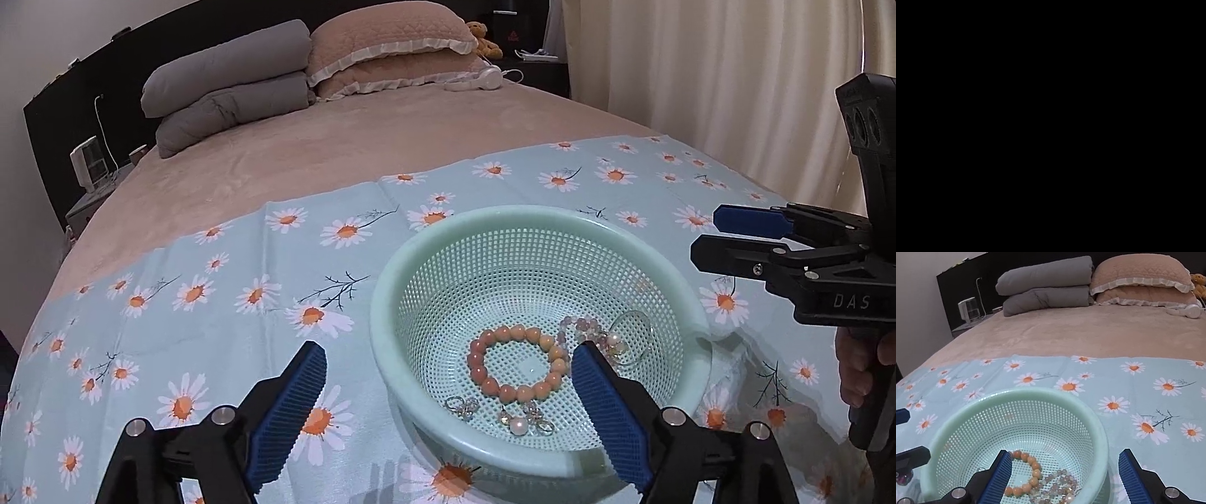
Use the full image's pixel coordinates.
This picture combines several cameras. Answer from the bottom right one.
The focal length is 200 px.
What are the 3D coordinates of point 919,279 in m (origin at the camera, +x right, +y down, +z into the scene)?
(-1.400, -1.092, 1.609)

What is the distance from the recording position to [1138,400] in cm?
32.9

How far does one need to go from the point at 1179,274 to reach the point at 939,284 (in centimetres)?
227.1

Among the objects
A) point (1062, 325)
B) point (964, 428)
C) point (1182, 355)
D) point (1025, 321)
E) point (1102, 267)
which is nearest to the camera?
point (964, 428)

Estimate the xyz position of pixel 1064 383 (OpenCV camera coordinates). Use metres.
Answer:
(0.028, 0.012, 0.411)

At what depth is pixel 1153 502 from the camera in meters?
0.065

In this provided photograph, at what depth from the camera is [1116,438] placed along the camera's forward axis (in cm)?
26.5

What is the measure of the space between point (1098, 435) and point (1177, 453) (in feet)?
0.437

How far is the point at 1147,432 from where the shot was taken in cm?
26.3

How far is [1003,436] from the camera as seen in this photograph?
29.2 cm

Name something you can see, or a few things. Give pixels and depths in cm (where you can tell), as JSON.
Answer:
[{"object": "orange bead bracelet", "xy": [1035, 473]}, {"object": "pale pink-grey bead bracelet", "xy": [1057, 488]}, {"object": "pale green perforated basket", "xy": [1096, 427], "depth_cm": 19.8}]

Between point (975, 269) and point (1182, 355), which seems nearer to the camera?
point (1182, 355)

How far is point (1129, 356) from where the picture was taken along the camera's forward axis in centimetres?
48.7

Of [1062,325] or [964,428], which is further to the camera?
[1062,325]

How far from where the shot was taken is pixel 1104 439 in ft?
0.597

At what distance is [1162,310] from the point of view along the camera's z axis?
38.02 inches

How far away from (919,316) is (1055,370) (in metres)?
1.963

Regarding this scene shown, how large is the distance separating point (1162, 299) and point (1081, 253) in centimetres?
74.5
